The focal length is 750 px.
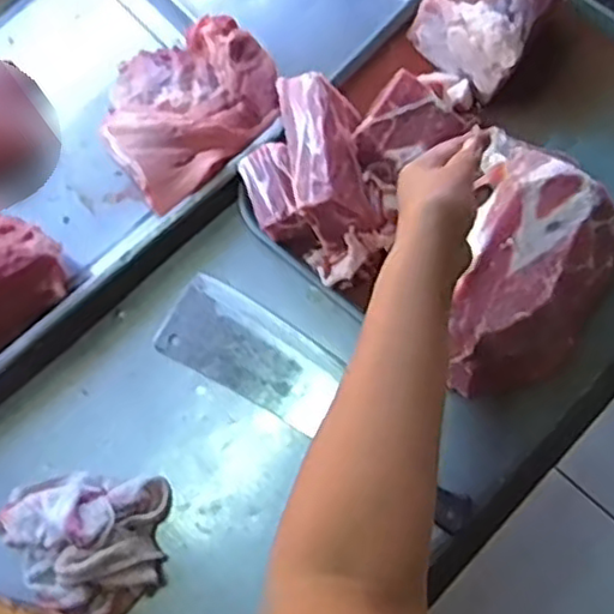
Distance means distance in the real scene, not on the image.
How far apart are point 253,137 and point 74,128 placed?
0.707 feet

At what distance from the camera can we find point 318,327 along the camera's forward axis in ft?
2.516

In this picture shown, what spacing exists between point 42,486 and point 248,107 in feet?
1.425

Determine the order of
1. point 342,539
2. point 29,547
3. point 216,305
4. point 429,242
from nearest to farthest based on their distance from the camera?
1. point 342,539
2. point 429,242
3. point 29,547
4. point 216,305

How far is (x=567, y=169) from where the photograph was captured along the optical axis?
68.5 cm

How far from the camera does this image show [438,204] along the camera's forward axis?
0.480 meters

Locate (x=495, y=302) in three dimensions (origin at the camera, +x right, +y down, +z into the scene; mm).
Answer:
(168, -4, 663)

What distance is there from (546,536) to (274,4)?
1012 mm

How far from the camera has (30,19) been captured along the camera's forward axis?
906 millimetres

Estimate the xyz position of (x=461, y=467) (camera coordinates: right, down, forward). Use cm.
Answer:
(14.6, 15.2, 69.9)

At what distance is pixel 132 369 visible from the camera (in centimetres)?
78.2

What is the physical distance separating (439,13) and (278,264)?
0.303 meters

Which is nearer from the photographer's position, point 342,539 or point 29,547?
point 342,539

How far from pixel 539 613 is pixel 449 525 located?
784 mm

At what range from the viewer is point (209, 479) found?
74.3 cm

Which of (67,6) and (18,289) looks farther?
(67,6)

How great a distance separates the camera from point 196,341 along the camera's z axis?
0.775 meters

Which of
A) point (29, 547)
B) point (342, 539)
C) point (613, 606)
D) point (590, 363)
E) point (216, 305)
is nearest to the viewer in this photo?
point (342, 539)

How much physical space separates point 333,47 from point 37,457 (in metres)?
0.543

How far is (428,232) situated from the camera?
1.540ft

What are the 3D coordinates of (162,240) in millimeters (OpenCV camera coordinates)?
(-144, -66, 773)

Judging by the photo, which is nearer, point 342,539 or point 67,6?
point 342,539

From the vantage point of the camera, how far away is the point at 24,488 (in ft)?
2.414
